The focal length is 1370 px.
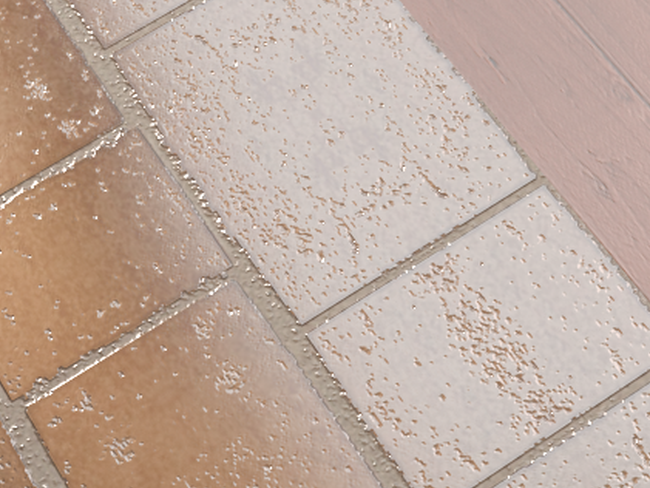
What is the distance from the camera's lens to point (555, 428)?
1863 millimetres

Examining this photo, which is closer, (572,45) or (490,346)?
(490,346)

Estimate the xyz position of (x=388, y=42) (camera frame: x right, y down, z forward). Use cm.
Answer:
(9, -30, 206)

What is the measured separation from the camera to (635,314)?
1.93 meters

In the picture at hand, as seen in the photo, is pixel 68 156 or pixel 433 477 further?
pixel 68 156

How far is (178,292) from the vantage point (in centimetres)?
190

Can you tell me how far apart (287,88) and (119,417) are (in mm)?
546

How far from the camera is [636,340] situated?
1914 millimetres

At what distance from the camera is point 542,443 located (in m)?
1.86

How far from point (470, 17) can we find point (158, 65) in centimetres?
47

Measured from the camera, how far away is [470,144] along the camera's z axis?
6.58ft

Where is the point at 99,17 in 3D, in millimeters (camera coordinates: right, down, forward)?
(-341, -344, 2046)

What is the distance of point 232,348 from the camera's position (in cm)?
187

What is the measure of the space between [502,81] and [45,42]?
2.23 feet

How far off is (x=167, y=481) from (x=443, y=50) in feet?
2.47

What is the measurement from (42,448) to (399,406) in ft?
1.57

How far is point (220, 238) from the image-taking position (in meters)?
1.93

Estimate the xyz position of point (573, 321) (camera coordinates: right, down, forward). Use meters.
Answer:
(0.33, 0.10, 1.92)

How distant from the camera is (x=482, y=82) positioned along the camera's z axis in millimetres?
2040

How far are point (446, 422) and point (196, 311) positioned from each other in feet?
1.20

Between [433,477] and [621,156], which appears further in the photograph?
[621,156]
